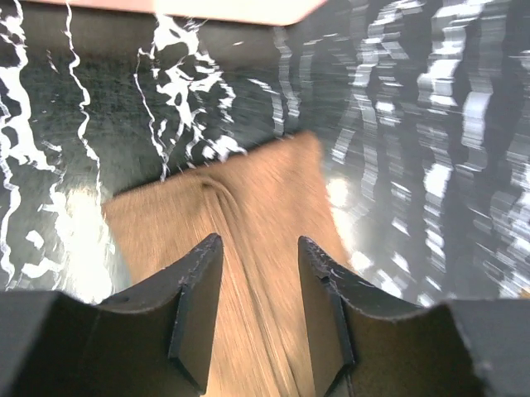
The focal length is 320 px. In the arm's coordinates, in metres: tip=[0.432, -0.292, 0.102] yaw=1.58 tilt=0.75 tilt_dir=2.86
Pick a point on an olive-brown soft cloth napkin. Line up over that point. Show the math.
Olive-brown soft cloth napkin: at (262, 198)
Spot straight below the gripper: (229, 207)
Offset right in the image ≈ 0.025 m
Offset up in the image ≈ 0.006 m
Image right, in the arm's axes = (cos(yaw), sin(yaw)) = (cos(1.58), sin(1.58)) = (-0.009, 1.000)
Image up, in the arm's axes = (-sin(yaw), cos(yaw)) = (-1.000, -0.009)
Move = offset right × image right + offset up × image up = 0.025 × (-0.009, 1.000) + 0.006 × (-1.000, -0.009) = (-0.006, 0.025) m
New position = tip + move = (0.432, -0.292) + (-0.006, 0.025) = (0.426, -0.267) m
Length of the move = √((-0.006)² + 0.025²) = 0.026 m
Already lined up (within 0.02 m)? 0.026 ≥ 0.02, so no
